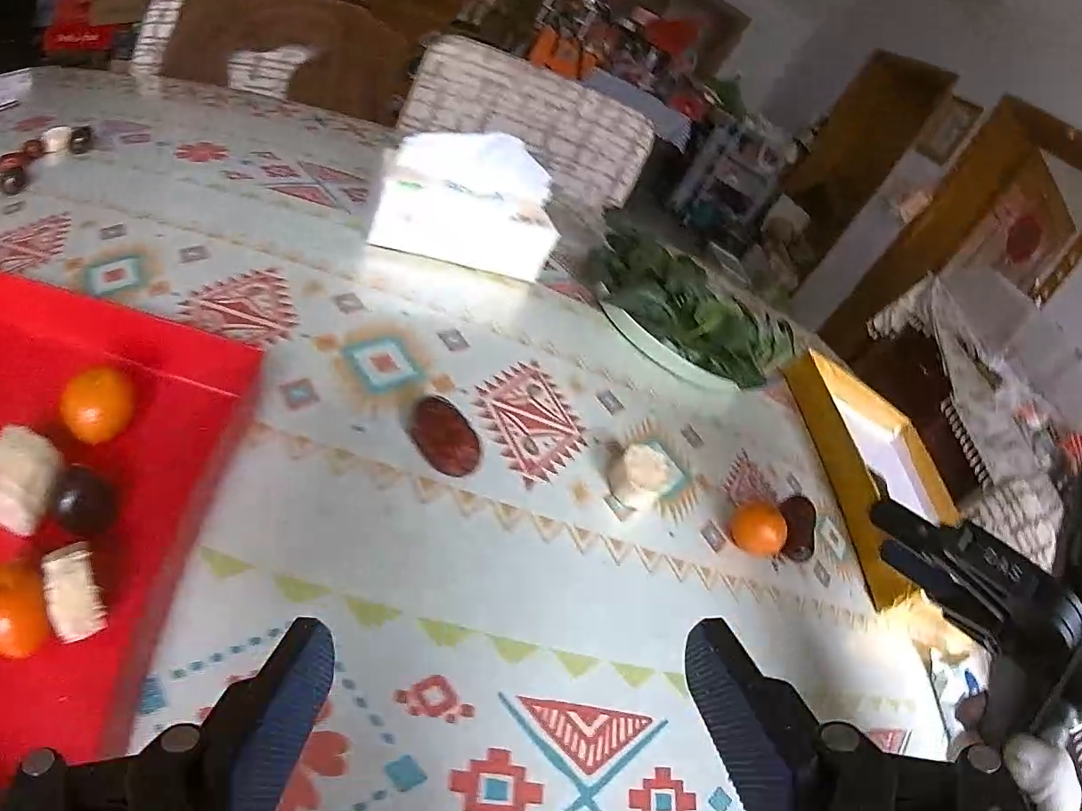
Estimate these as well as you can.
Q1. If a cover slid in from the right edge of the image, would the red date seen at (443,433) be hidden before or after the dark date seen at (797,526)?
Options: before | after
A1. after

Q2. Printed on a clear overhead transparency and flipped over, which side of the red date seen at (443,433) would the pale block seen at (638,476) show up on, right or left?
Options: left | right
A2. left

Q3. Dragging the red tray seen at (67,321) to the right in the image: away from the centre or toward the centre?
Options: toward the centre | away from the centre
A3. toward the centre

